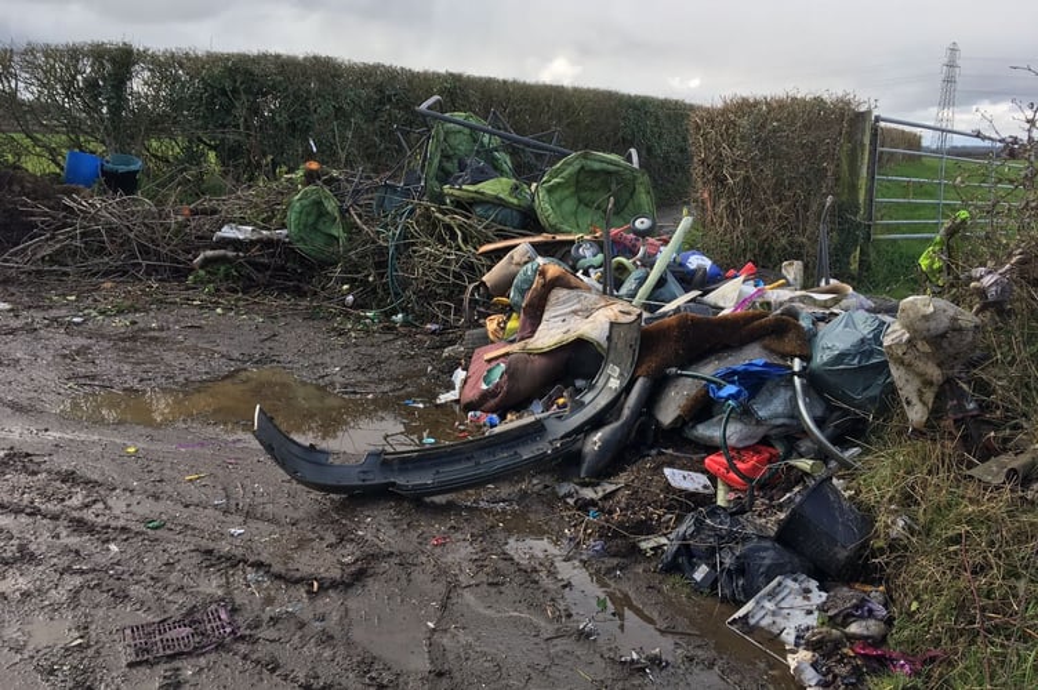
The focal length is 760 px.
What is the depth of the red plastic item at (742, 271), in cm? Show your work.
Opposite edges: (725, 277), (755, 263)
Real size ≈ 29.2 cm
Apparent size = sqrt((755 - 725)^2 + (277 - 263)^2) = 33 px
Distance from the camera = focal length * real size / apparent size = 760 * 29.2 / 33 = 672.5 cm
